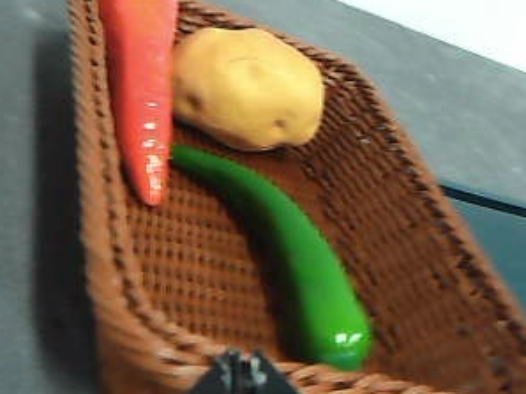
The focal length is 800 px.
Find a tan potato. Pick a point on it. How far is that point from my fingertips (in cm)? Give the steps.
Where the fingertips would meet: pixel (242, 378), depth ≈ 13.3 cm
Tan potato: pixel (249, 90), depth ≈ 42.4 cm
Forward = object depth - fingertip depth = 42.4 - 13.3 = 29.1 cm
Right of the fingertips ≈ 0.4 cm
Down from the fingertips ≈ -9.3 cm
Straight-line distance = √(forward² + right² + down²) = √(29.1² + 0.4² + (-9.3)²) = 30.6 cm
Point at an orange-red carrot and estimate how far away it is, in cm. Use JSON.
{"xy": [138, 64], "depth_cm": 38.9}
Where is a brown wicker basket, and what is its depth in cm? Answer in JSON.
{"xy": [127, 322], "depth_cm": 22.9}
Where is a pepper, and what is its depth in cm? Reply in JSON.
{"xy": [292, 262], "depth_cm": 34.2}
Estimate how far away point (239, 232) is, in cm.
39.4
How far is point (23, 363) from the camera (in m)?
0.28
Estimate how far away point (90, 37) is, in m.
0.37
